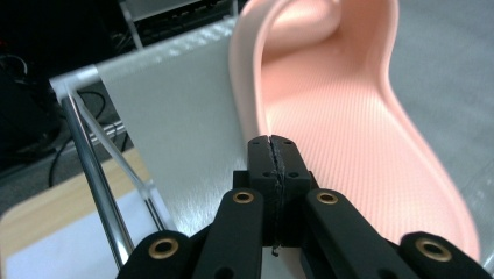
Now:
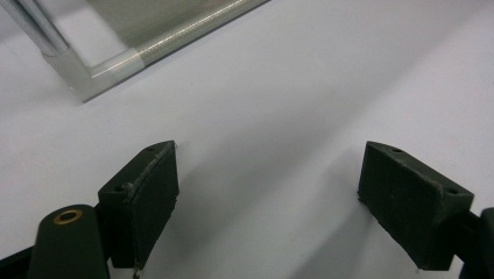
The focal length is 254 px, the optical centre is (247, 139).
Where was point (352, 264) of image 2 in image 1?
out of view
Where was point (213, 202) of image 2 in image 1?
out of view
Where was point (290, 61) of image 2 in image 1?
out of view
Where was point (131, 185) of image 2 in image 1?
on the gripper
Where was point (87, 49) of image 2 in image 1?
out of view
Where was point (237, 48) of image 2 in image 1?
out of view
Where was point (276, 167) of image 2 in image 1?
out of view
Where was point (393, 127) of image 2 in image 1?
out of view
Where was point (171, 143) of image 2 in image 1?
on the gripper
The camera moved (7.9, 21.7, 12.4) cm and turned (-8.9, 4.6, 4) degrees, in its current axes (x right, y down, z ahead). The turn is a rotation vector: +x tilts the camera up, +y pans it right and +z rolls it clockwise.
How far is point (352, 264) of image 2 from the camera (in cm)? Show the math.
Match in image 1: out of view, so can't triangulate
Depth: about 9.7 cm
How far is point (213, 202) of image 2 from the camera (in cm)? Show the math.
Match in image 1: out of view, so can't triangulate
Depth: about 10.7 cm
